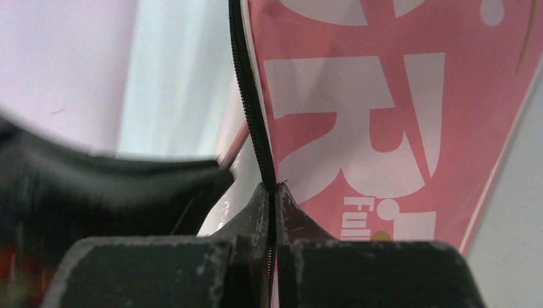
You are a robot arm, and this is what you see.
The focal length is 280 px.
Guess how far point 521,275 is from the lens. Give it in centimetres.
The camera is 19.8 cm from point 521,275.
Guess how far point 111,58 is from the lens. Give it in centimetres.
The camera is 62.5 cm from point 111,58.
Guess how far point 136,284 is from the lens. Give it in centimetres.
The camera is 3.1 cm from point 136,284.
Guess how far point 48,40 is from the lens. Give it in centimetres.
The camera is 53.7 cm from point 48,40.
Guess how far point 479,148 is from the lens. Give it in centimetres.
The camera is 21.2 cm from point 479,148.
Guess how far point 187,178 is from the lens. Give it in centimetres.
The camera is 13.8 cm from point 187,178.
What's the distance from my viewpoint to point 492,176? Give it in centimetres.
The camera is 21.3 cm from point 492,176.
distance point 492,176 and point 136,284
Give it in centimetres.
About 26.0 cm apart.
